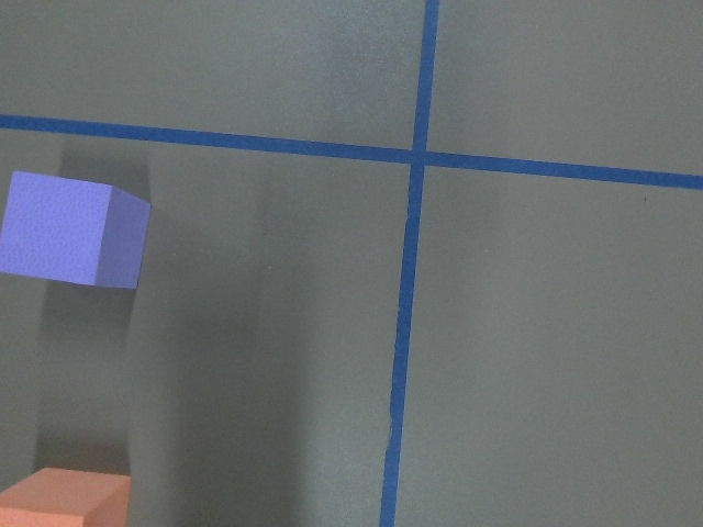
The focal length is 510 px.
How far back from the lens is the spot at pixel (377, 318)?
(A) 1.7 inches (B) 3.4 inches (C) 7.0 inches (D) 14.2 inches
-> (D)
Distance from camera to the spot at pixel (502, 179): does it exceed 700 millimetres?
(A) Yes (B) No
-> (B)
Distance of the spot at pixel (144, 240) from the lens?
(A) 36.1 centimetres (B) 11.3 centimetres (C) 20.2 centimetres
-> (A)
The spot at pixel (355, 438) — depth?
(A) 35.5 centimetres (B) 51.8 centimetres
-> (A)
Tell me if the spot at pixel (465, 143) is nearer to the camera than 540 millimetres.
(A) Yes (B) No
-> (A)
